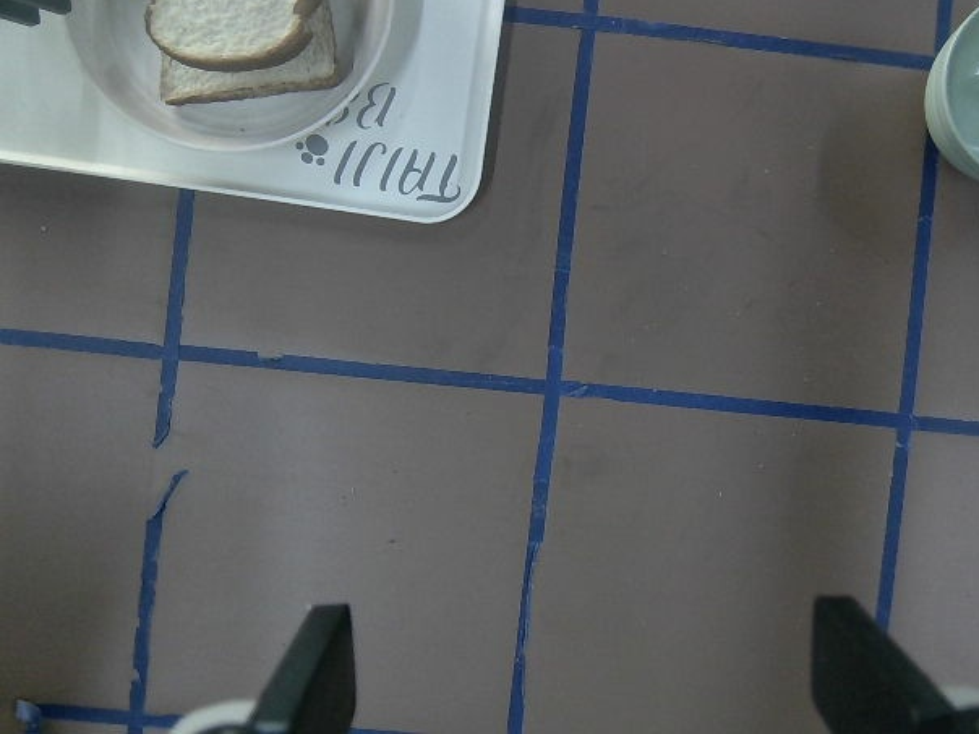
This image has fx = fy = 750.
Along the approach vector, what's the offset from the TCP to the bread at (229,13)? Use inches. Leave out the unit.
11.9

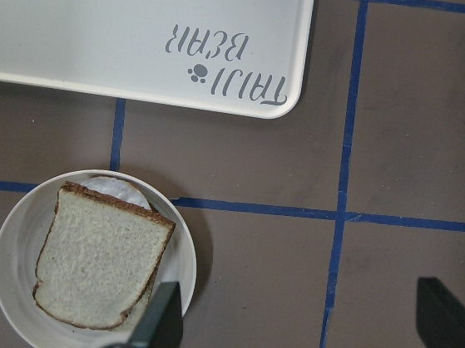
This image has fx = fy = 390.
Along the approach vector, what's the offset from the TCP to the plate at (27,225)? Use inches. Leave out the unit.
9.0

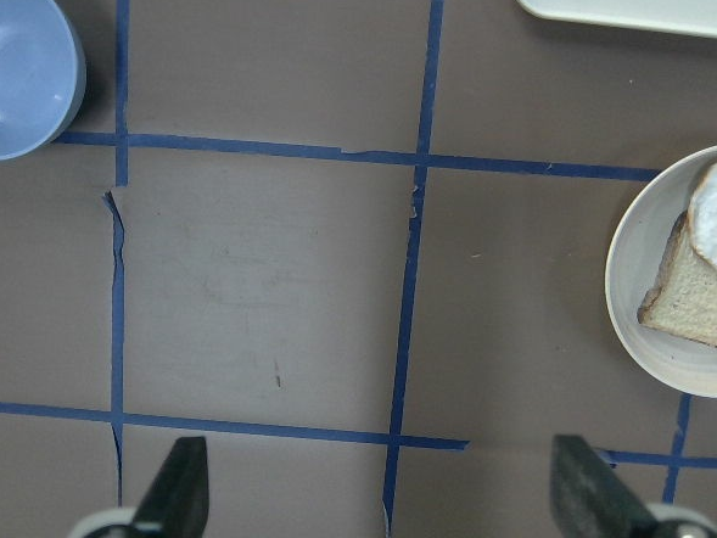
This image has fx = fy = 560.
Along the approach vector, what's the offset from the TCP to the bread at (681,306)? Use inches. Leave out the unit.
11.1

